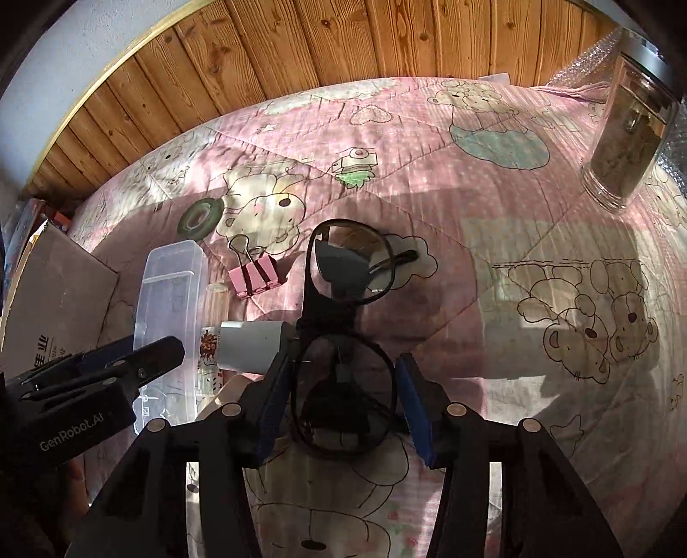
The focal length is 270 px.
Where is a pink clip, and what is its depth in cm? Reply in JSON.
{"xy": [255, 277], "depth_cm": 17.1}
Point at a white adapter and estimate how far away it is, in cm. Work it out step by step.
Location: (253, 348)
Endpoints: (253, 373), (256, 320)
Span in pixels = √((256 - 253)² + (373 - 320)²) = 53 px
Physical span ≈ 2.9 cm
Depth = focal length · physical span / span in pixels = 270 · 2.9 / 53 = 14.8 cm
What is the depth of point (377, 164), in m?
0.206
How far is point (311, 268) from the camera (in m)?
0.167
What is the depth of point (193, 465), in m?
0.125
